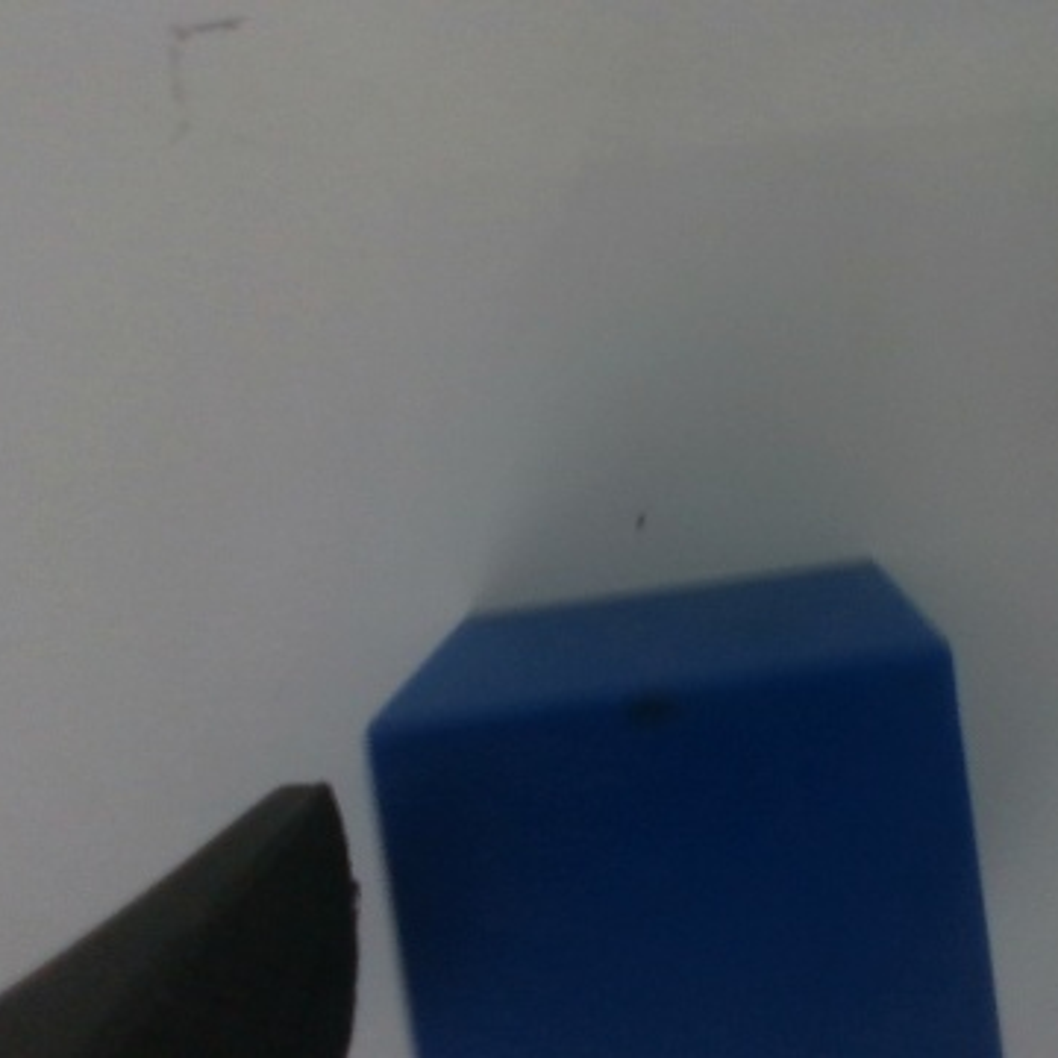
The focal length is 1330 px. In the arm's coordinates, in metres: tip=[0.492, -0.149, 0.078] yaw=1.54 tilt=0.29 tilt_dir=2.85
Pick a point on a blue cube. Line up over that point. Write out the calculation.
Blue cube: pixel (680, 809)
Where the gripper would land: (757, 837)
Error right in the image ≈ -0.007 m
Error up in the image ≈ 0.003 m
Image right, in the arm's axes = (cos(yaw), sin(yaw)) = (cos(1.54), sin(1.54)) = (0.031, 1.000)
Image up, in the arm's axes = (-sin(yaw), cos(yaw)) = (-1.000, 0.031)
Move = error right × image right + error up × image up = -0.007 × (0.031, 1.000) + 0.003 × (-1.000, 0.031) = (-0.003, -0.007) m
Goal = tip + move = (0.492, -0.149) + (-0.003, -0.007) = (0.489, -0.156) m
Length of the move = √((-0.003)² + (-0.007)²) = 0.008 m
Lined up already (within 0.02 m)? 0.008 < 0.02, so yes
